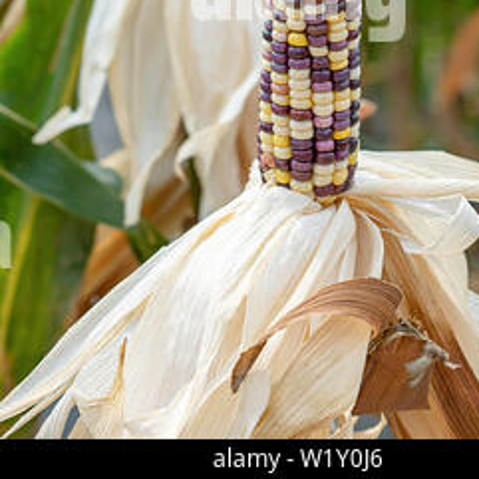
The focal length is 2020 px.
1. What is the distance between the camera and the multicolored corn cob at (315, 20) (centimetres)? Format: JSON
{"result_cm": 87.9}
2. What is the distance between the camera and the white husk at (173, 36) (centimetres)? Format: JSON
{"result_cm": 106.3}
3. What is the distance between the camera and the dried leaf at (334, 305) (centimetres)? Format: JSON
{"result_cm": 84.7}
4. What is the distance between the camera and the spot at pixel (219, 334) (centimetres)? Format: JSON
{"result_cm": 86.6}
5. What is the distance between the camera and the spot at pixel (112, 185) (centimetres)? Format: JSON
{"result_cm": 109.6}
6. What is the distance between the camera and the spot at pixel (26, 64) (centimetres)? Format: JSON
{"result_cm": 111.7}
